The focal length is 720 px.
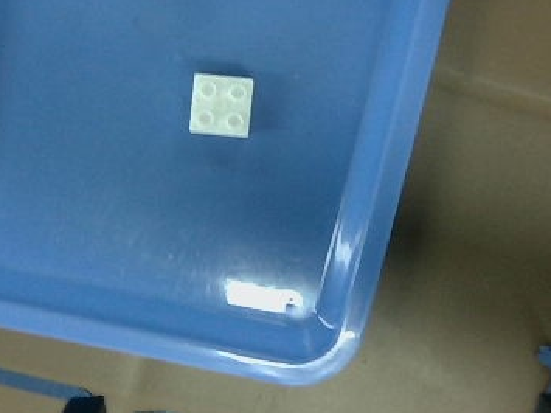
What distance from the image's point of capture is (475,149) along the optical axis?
41.2 centimetres

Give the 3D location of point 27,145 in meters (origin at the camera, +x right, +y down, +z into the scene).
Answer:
(-0.140, -0.035, 0.404)

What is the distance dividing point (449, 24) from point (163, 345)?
0.779 feet

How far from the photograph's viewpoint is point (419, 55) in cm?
37.1

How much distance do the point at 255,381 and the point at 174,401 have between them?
50 mm

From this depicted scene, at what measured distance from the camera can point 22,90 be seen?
39.8 centimetres

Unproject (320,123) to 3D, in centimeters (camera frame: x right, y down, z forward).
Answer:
(2.6, -4.7, 40.6)

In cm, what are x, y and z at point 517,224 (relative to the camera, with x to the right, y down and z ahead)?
(14.0, 1.0, 42.1)

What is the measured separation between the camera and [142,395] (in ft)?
1.44

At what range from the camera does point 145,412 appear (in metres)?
0.44

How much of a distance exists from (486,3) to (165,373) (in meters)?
0.28

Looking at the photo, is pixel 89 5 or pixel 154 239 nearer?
pixel 89 5

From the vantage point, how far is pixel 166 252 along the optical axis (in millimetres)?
419

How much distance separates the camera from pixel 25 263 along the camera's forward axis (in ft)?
1.37

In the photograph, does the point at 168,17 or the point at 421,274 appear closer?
the point at 168,17

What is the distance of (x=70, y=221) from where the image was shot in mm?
414

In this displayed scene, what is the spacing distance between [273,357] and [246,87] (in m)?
0.15

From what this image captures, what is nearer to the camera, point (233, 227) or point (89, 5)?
point (89, 5)

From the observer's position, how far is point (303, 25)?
394 millimetres

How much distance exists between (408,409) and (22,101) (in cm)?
28.8
